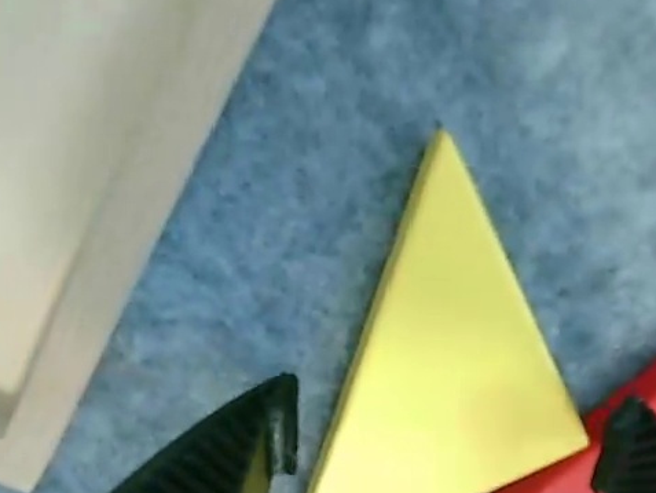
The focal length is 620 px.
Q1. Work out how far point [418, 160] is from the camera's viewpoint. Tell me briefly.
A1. About 11.5 centimetres from the camera.

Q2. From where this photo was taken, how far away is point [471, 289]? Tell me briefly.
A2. Close to 11.4 centimetres.

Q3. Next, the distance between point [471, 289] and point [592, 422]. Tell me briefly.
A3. I get 4.3 centimetres.

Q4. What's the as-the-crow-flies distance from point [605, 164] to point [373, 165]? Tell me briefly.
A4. I'd say 4.4 centimetres.

